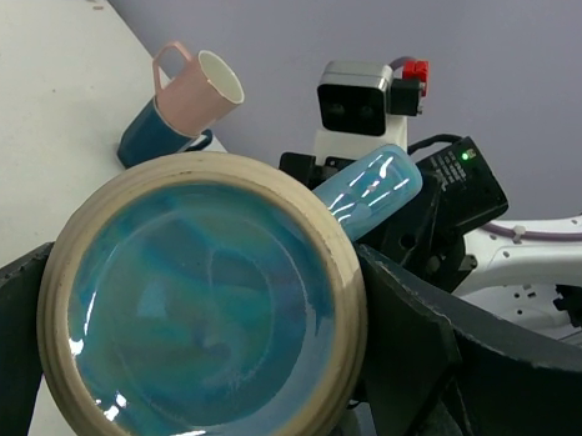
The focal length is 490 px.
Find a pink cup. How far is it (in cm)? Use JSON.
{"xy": [205, 91], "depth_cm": 60.3}
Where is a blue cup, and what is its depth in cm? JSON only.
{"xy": [150, 139], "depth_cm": 65.7}
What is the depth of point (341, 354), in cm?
11.4
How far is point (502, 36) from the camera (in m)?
0.728
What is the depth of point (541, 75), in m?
0.720
